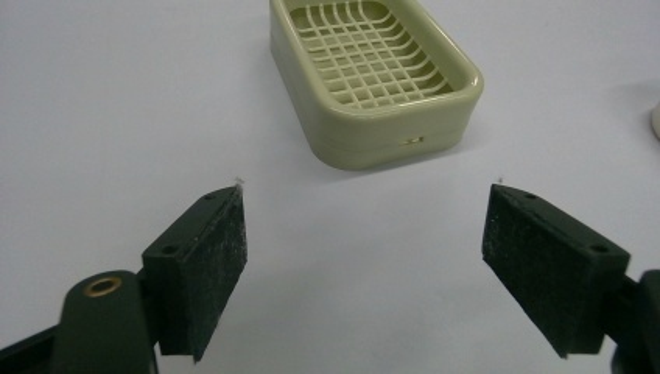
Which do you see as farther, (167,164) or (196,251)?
(167,164)

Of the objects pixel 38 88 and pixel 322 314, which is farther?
pixel 38 88

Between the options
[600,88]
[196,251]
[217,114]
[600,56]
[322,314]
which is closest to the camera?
[196,251]

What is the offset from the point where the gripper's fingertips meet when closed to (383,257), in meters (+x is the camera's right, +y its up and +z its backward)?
(0.013, -0.022, -0.027)

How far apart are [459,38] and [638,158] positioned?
0.428 ft

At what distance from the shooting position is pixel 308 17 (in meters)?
0.210

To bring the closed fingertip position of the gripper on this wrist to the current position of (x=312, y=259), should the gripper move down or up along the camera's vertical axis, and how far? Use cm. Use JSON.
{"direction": "down", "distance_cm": 2.2}

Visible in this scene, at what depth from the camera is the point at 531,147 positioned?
7.20 inches

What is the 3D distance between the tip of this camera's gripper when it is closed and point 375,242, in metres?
0.036

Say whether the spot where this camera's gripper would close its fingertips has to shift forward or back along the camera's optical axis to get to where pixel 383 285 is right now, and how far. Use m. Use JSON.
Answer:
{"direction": "forward", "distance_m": 0.021}

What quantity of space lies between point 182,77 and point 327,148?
104 millimetres

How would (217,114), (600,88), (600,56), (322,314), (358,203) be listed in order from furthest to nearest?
1. (600,56)
2. (600,88)
3. (217,114)
4. (358,203)
5. (322,314)

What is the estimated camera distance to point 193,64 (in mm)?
203

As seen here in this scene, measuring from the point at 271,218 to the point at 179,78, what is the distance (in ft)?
0.360

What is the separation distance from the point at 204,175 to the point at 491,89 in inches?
6.88

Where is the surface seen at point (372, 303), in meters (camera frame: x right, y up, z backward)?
(0.016, -0.045, -0.130)

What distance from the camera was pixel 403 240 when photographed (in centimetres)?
14.6

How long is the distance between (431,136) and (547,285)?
101 millimetres

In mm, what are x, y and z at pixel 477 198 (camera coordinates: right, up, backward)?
(70, -5, -161)

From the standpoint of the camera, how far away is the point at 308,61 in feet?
0.526

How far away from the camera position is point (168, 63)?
0.203m

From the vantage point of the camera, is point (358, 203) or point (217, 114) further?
point (217, 114)

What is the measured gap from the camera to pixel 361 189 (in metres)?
0.160

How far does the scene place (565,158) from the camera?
18.0 cm

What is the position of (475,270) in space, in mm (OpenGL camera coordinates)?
(60, -35, -140)

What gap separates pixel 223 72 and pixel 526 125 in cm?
18.0

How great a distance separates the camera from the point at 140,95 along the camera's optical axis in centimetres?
18.6
